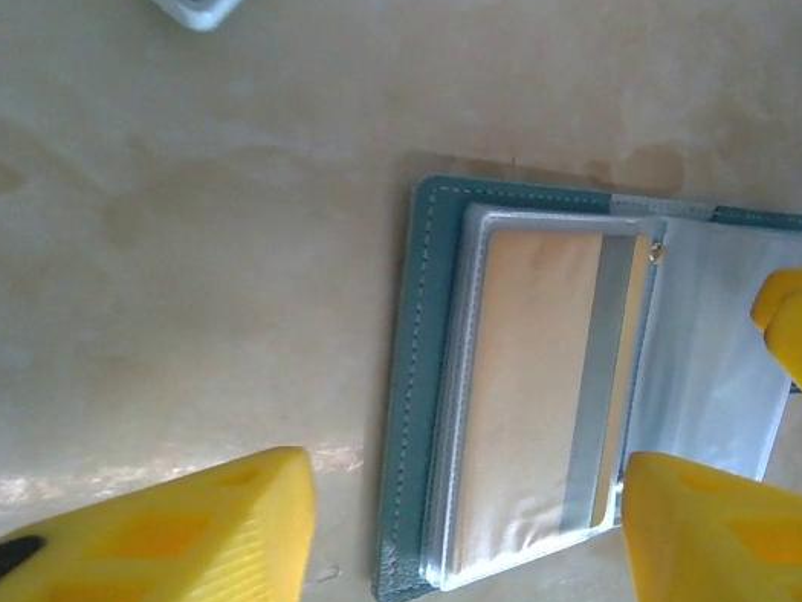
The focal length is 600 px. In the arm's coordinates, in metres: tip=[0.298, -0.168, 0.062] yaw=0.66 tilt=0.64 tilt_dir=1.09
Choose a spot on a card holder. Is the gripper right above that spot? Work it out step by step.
Card holder: at (401, 410)
Going straight down, the gripper lands at: (344, 376)
Gap right in the image ≈ 0.012 m
Gap up in the image ≈ -0.009 m
Image right, in the arm's axes = (cos(yaw), sin(yaw)) = (cos(0.66), sin(0.66)) = (0.790, 0.613)
Image up, in the arm's axes = (-sin(yaw), cos(yaw)) = (-0.613, 0.790)
Move = gap right × image right + gap up × image up = 0.012 × (0.790, 0.613) + (-0.009) × (-0.613, 0.790) = (0.015, 0.000) m
Target = tip + move = (0.298, -0.168) + (0.015, 0.000) = (0.313, -0.168) m
Length of the move = √(0.015² + 0.000²) = 0.015 m
Lined up (within 0.02 m)? 0.015 < 0.02, so yes
